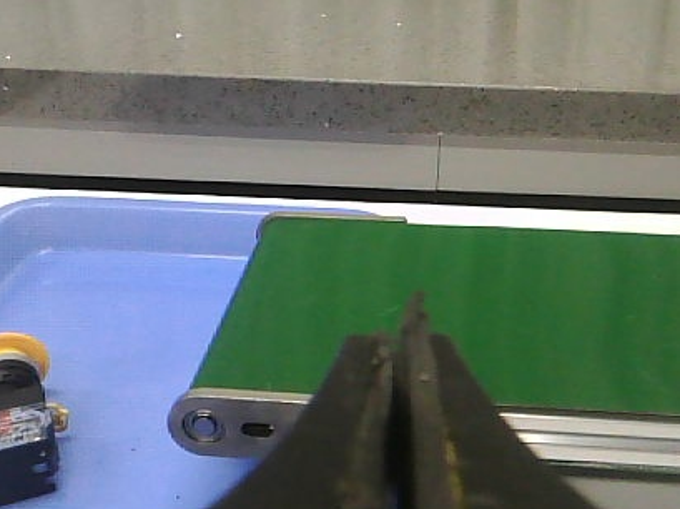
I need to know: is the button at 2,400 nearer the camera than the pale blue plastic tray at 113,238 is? Yes.
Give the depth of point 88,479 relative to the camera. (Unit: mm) 373 millimeters.
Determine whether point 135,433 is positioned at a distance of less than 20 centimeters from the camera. No.
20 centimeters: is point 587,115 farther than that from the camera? Yes.
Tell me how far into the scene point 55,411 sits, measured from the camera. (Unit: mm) 386 millimeters.
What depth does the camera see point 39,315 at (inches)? 19.2 inches.
